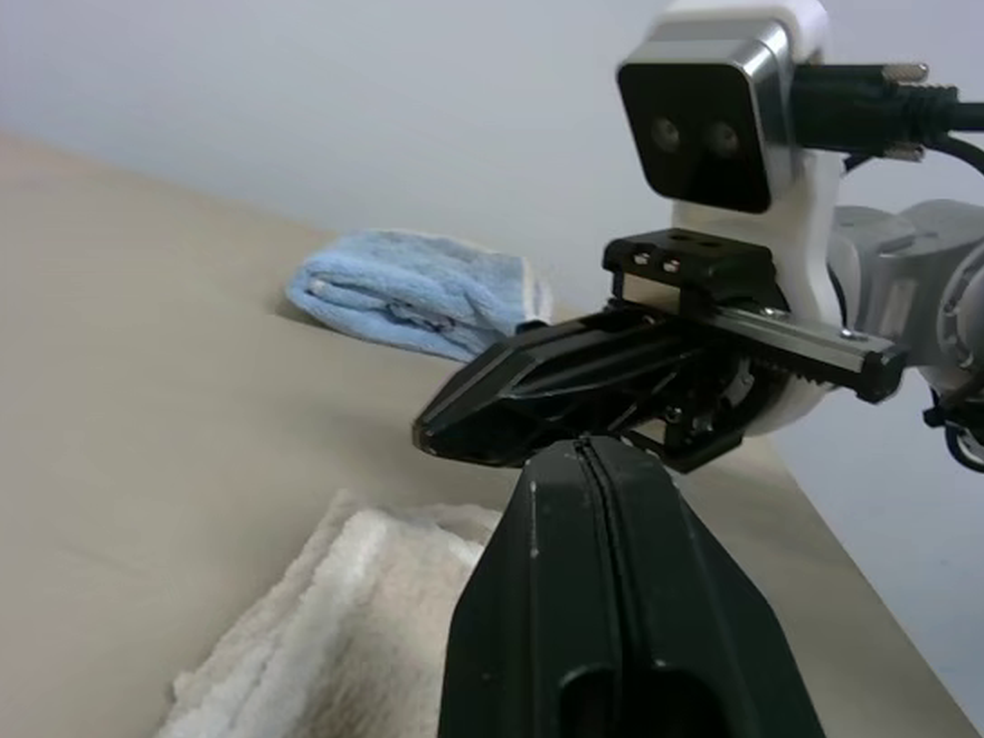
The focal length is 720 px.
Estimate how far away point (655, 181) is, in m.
0.198
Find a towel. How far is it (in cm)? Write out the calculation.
Pixel: (416, 292)
Opposite edges: (301, 266), (548, 319)
Size in pixels = √((548 - 301)² + (319 - 266)²) = 253 px
True size ≈ 15.0 cm
Depth = focal length · true size / size in pixels = 720 · 15.0 / 253 = 42.7 cm
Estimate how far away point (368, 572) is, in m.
0.187
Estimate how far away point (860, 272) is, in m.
0.225
